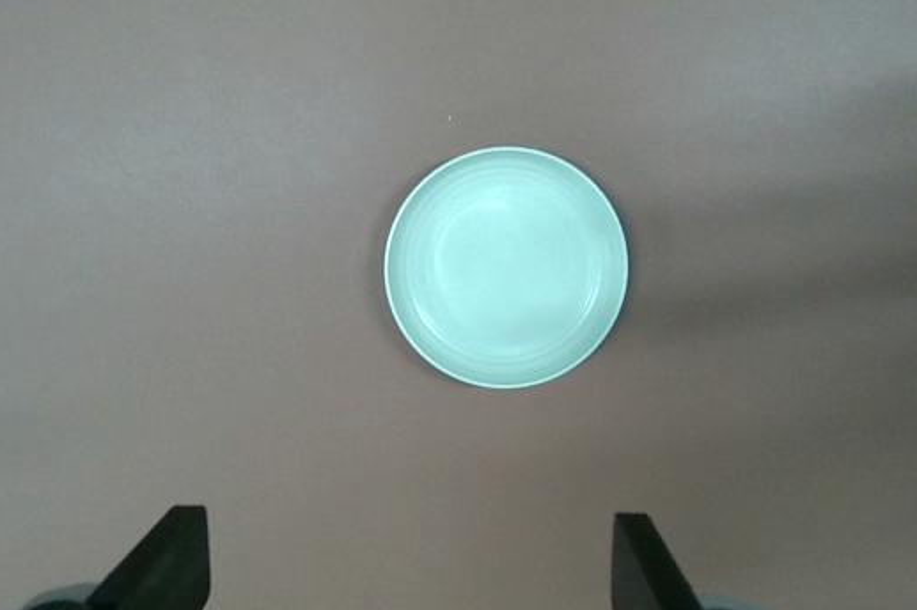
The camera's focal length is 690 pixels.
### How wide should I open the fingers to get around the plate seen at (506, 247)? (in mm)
184mm.

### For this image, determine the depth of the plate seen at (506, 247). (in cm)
53.7cm.

